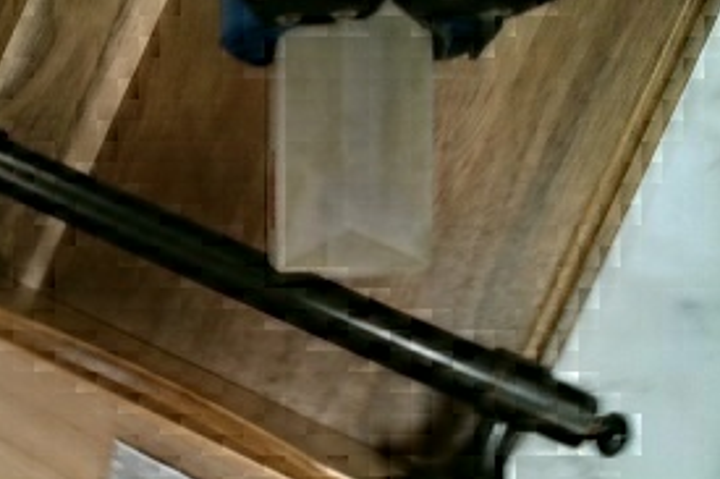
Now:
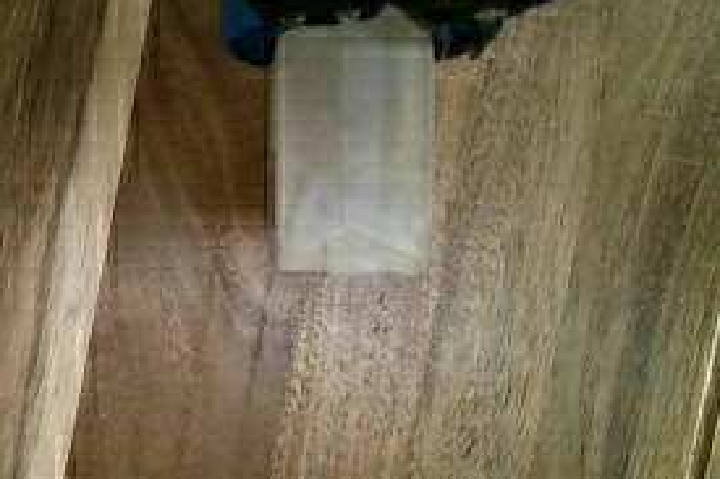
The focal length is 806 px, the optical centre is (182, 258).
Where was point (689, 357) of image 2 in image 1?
[633, 90]
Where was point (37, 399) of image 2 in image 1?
[121, 31]
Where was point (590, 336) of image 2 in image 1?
[554, 58]
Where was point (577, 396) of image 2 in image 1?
[532, 104]
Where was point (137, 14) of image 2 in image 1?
out of view
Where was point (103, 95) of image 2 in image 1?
out of view
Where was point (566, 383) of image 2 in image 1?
[526, 92]
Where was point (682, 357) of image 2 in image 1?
[626, 88]
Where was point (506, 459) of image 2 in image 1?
[463, 142]
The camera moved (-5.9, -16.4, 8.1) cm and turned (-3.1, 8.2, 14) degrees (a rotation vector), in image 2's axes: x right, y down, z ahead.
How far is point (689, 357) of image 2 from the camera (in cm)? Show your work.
Match in image 1: (633, 90)
Lens distortion: small
With the camera's turn undone = (633, 90) rotated by (3.1, -8.2, -14) degrees = (443, -30)
Disparity in y = -30 - 357 = -387 px
Pixels from centre = -30 - 258 = -288 px
Depth = (focal length * move down - pixels from centre * move ahead) / disparity = (806 * (-16.4) - (-288) * 8.1) / (-387) = (-13218.4 - (-2332.8)) / (-387) = -10885.6 / (-387) = 28.1 cm
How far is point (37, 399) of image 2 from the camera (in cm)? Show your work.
Match in image 1: (121, 31)
Lens distortion: small
With the camera's turn undone = (121, 31) rotated by (3.1, -8.2, -14) degrees = (-60, 14)
Disparity in y = 14 - 399 = -385 px
Pixels from centre = 14 - 258 = -244 px
Depth = (focal length * move down - pixels from centre * move ahead) / disparity = (806 * (-16.4) - (-244) * 8.1) / (-385) = (-13218.4 - (-1976.4)) / (-385) = -11242 / (-385) = 29.2 cm
